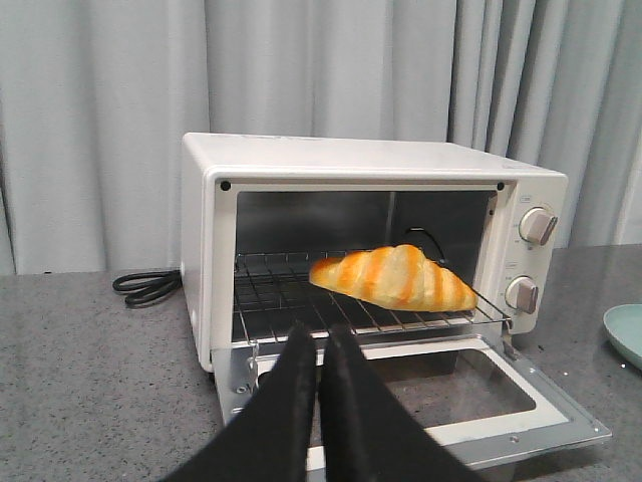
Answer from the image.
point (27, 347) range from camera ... 483 mm
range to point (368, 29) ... 682 mm
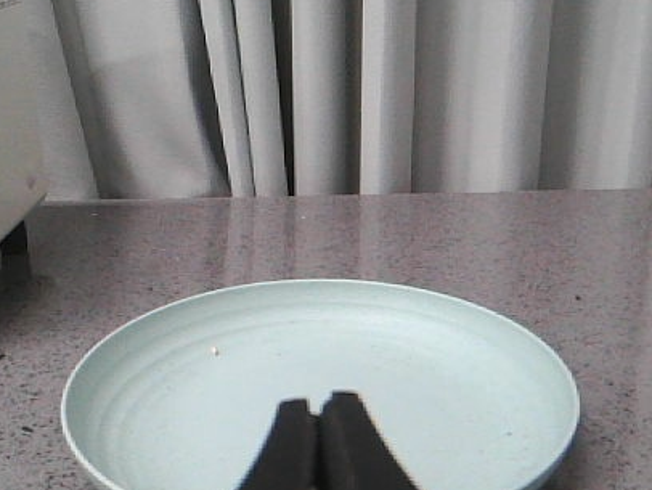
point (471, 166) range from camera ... 707 mm
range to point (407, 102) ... 679 mm
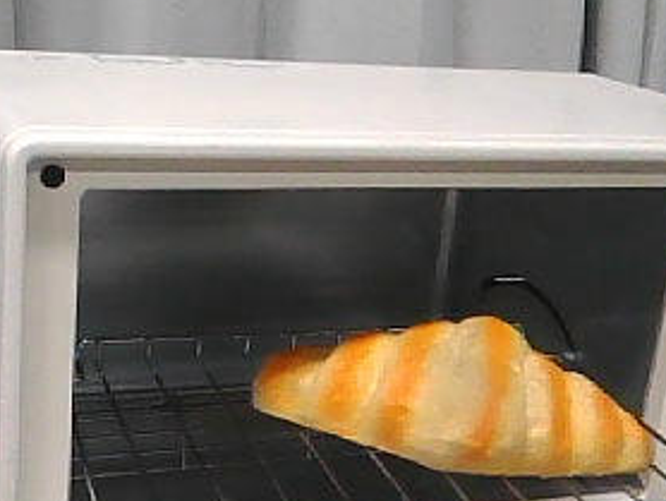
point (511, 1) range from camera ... 804 mm
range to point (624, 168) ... 464 mm
